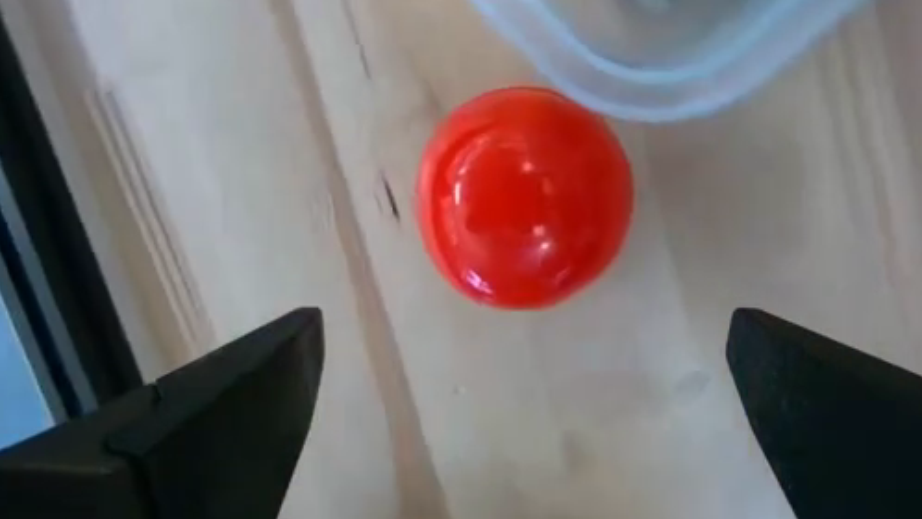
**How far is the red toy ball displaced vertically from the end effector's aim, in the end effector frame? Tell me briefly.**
The red toy ball is 1.7 centimetres up.

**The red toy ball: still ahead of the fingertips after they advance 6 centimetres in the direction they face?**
No

